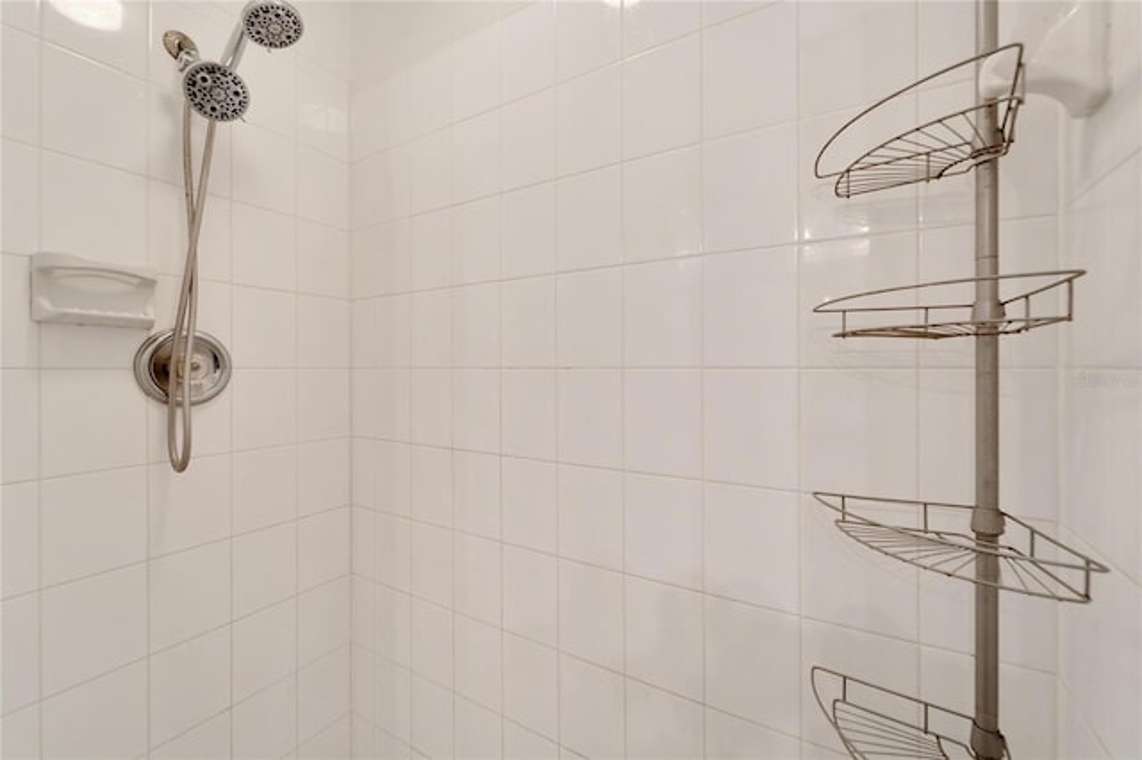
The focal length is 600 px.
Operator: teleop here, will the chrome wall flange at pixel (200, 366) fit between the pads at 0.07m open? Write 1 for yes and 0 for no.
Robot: 0
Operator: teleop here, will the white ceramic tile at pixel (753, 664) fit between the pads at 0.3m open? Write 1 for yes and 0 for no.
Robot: 1
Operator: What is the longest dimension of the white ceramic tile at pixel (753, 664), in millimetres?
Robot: 214mm
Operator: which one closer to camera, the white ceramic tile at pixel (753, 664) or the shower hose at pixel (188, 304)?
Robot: The white ceramic tile
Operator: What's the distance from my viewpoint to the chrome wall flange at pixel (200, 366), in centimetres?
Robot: 109.0cm
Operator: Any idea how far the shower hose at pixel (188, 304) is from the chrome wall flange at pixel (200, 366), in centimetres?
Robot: 12.4cm
